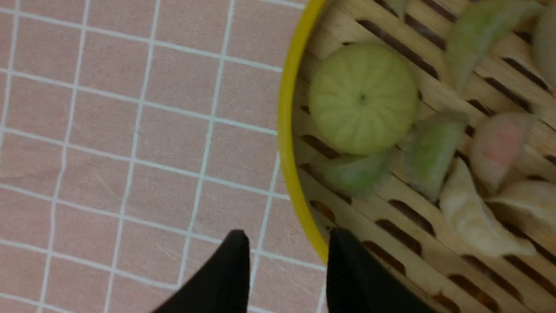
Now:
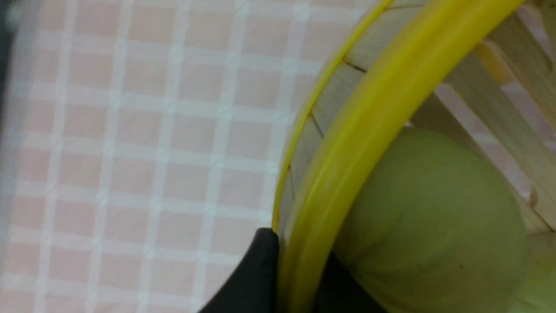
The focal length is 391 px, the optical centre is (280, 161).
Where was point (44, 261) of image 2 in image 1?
[2, 107]
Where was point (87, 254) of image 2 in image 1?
[57, 104]
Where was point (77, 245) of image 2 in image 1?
[46, 89]
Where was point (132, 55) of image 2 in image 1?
out of view
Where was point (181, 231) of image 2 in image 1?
[181, 85]
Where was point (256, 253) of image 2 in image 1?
on the gripper
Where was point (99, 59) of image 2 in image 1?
out of view
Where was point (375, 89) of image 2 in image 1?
moved
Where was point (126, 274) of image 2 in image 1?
[105, 135]
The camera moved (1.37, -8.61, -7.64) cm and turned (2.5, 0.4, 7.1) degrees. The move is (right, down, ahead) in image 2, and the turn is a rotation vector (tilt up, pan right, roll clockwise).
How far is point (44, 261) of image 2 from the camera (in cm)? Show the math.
In image 1: (2, 107)
Lens distortion: small
Corrected for the turn = (2, 107) rotated by (-2.5, -0.4, -7.1) degrees = (-5, 159)
Shift in y = 159 - 261 = -102 px
Pixels from centre = 159 - 161 = -2 px
Depth = (focal length · move down - pixels from centre · move ahead) / shift = (391 · (-8.61) - (-2) · (-7.64)) / (-102) = (-3366.51 - 15.28) / (-102) = -3381.79 / (-102) = 33.2 cm
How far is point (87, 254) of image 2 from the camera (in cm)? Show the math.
In image 1: (57, 104)
Lens distortion: small
Corrected for the turn = (57, 104) rotated by (-2.5, -0.4, -7.1) degrees = (50, 149)
Shift in y = 149 - 254 = -105 px
Pixels from centre = 149 - 161 = -12 px
Depth = (focal length · move down - pixels from centre · move ahead) / shift = (391 · (-8.61) - (-12) · (-7.64)) / (-105) = (-3366.51 - 91.68) / (-105) = -3458.19 / (-105) = 32.9 cm
